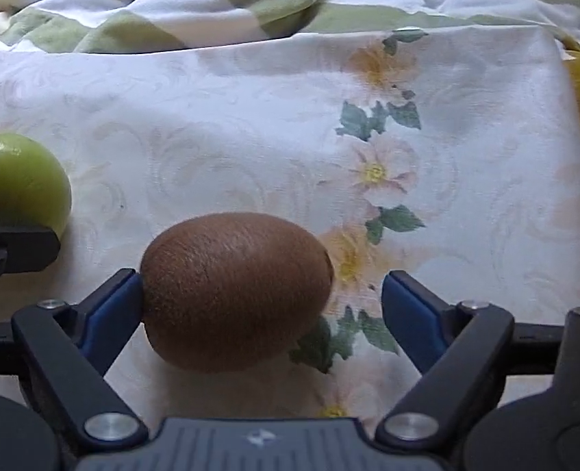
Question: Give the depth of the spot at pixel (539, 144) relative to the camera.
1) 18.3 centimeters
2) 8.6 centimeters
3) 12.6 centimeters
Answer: 1) 18.3 centimeters

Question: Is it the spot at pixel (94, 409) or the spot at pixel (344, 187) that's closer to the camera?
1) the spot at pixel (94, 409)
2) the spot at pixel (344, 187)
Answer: 1) the spot at pixel (94, 409)

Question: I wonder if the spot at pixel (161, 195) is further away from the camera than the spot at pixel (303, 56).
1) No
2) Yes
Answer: 1) No

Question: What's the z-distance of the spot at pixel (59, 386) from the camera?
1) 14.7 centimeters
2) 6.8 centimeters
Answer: 2) 6.8 centimeters

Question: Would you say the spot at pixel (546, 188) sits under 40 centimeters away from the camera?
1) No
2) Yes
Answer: 2) Yes

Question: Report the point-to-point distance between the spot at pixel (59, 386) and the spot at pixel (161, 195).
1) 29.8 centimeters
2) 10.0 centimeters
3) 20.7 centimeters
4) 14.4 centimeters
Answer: 4) 14.4 centimeters

